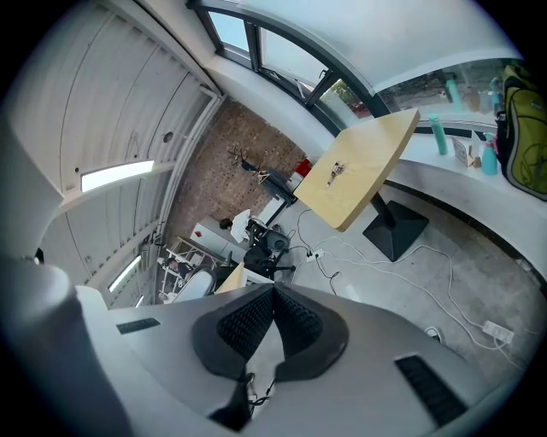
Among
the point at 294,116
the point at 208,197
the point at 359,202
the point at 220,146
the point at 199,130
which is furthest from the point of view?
the point at 208,197

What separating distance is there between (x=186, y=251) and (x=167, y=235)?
849 millimetres

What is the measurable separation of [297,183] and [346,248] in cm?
205.7

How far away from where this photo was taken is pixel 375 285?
0.718 metres

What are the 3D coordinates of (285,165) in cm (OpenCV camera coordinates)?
(28.1, -126.7, 293.0)

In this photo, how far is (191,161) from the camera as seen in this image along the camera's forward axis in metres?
2.762

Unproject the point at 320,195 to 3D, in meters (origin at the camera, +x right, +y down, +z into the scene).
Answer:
(0.228, -0.110, 0.603)

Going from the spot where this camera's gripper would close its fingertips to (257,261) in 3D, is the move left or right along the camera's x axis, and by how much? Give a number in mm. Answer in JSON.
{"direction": "left", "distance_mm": 184}

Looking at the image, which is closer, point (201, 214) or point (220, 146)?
point (220, 146)

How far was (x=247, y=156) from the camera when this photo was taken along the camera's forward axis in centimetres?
280.8

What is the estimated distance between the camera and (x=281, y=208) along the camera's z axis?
10.710 feet

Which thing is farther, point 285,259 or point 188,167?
point 188,167

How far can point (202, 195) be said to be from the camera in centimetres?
315.0

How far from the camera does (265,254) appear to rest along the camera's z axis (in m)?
1.549

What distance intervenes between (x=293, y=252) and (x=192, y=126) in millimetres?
3505

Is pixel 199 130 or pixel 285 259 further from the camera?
pixel 199 130

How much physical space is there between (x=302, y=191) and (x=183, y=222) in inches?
155.52

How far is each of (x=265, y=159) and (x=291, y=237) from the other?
1917mm

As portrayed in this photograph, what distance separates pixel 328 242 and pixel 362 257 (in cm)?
46.7

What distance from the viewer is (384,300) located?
0.608 meters

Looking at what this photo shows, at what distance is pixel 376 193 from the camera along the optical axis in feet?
2.206

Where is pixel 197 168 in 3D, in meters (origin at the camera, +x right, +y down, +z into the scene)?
(-1.903, -1.249, 2.843)

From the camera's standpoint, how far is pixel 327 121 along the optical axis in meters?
1.525

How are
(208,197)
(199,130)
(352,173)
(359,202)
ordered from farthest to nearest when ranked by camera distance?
(208,197) → (199,130) → (352,173) → (359,202)

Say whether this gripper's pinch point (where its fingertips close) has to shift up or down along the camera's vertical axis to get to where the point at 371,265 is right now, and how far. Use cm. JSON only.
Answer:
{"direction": "down", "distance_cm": 31.1}

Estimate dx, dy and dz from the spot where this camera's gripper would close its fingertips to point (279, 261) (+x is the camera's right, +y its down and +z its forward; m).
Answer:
(0.101, 0.640, 1.901)

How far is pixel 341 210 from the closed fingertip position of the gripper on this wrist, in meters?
0.405
